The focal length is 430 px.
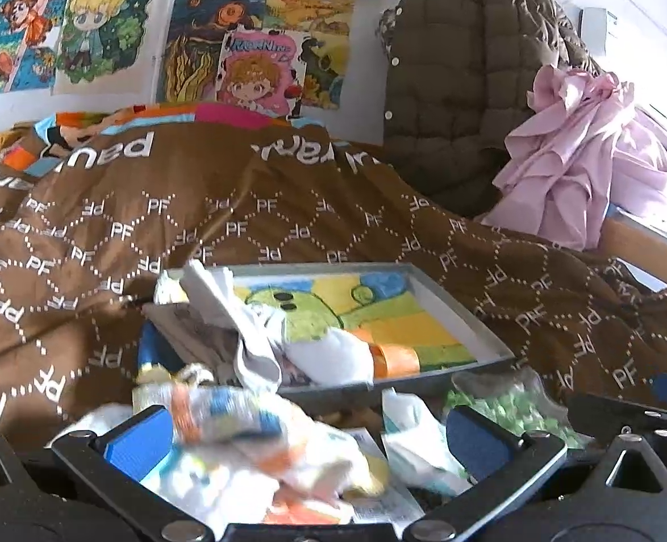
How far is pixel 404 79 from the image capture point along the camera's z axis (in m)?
0.930

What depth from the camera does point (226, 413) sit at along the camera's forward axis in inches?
8.45

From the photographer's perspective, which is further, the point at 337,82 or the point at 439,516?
the point at 337,82

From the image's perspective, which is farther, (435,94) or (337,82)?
(337,82)

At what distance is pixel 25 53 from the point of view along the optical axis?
0.847 m

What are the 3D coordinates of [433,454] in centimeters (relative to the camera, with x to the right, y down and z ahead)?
(6.3, 11.2, 24.0)

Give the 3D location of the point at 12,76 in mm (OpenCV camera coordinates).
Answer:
(-893, -582, 856)

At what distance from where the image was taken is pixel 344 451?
0.222 metres

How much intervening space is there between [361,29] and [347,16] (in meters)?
0.058

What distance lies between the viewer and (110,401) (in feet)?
1.009

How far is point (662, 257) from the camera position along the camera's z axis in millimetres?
490

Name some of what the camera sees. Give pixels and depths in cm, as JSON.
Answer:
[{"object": "brown quilt", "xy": [21, 268], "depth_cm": 37.9}, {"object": "shallow grey tray", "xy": [486, 339], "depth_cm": 44.9}, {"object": "dark quilted jacket", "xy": [463, 98], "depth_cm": 84.5}, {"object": "orange roll", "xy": [395, 359], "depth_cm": 37.3}, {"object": "bunched pink garment", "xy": [582, 153], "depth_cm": 59.9}]

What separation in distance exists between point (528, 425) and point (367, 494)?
147mm

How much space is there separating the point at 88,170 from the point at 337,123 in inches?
30.66

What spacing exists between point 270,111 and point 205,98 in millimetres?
186

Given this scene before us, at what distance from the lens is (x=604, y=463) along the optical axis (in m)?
0.071

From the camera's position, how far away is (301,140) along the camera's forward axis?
2.542ft

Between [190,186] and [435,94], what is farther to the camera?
[435,94]
